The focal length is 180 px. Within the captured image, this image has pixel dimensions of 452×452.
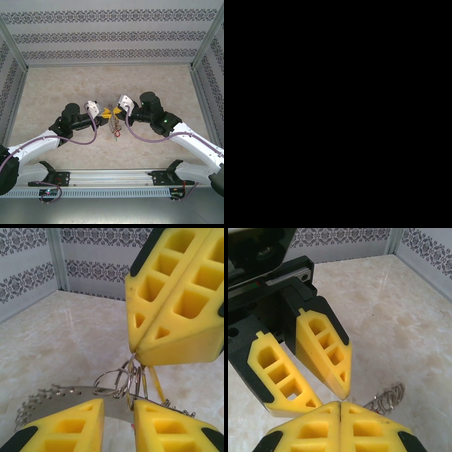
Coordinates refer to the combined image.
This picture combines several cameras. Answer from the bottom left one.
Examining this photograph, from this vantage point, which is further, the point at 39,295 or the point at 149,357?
the point at 39,295

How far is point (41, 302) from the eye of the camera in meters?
0.688

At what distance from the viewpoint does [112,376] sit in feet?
1.285

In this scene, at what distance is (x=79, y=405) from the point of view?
82mm

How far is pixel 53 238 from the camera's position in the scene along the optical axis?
72.3 centimetres

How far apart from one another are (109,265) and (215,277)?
0.694m

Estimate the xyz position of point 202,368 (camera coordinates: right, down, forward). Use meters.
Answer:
(0.199, 0.064, 0.398)

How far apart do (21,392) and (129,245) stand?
1.854ft

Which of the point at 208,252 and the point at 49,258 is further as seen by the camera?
the point at 49,258

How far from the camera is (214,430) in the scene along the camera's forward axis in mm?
62

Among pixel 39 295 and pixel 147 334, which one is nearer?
pixel 147 334

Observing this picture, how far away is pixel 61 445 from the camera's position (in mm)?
60

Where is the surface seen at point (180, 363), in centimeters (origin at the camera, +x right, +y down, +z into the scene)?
(3.2, 1.1, 8.6)

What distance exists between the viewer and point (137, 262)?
86 millimetres

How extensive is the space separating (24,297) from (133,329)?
27.72 inches

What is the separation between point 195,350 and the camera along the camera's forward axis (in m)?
0.076

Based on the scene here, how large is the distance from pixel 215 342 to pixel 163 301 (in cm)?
2.7
